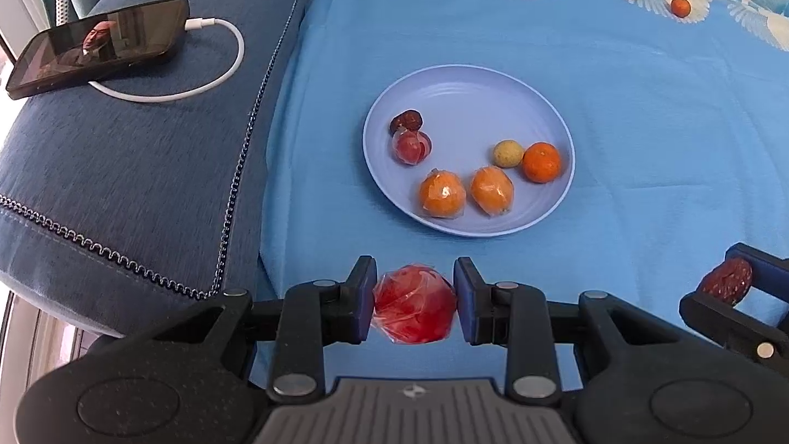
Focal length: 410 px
Of the pair the phone at (98, 47) and the small yellow-green fruit at (506, 153), the one farther out is the small yellow-green fruit.
Measured from the camera, the red fruit at (728, 282) is 14 cm away.
Width-wise, the light blue plate at (470, 108) comes in at 20 cm.
